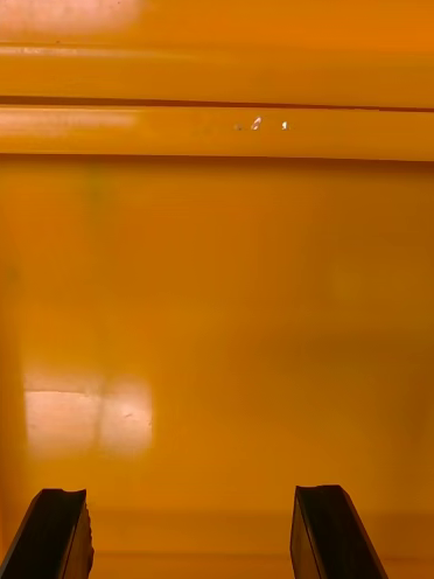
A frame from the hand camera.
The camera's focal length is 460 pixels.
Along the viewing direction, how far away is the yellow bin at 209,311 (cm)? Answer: about 24.0cm
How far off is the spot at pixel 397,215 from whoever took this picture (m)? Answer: about 0.223m
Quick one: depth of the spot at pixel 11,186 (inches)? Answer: about 8.3in
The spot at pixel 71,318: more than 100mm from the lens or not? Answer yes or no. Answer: yes
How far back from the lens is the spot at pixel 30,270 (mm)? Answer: about 228mm
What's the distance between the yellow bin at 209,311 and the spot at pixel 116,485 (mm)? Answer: about 133mm
